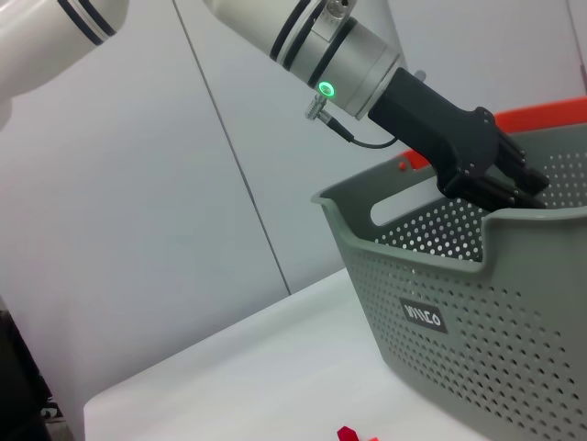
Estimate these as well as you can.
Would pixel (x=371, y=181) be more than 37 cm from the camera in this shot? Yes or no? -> Yes.
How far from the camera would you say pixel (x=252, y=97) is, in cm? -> About 90.4 cm from the camera.
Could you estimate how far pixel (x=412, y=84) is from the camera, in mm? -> Looks like 461 mm.
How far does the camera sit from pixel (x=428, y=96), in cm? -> 46.2 cm, roughly.
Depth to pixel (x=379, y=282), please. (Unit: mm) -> About 488 mm.
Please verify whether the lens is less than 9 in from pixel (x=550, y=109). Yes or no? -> No.
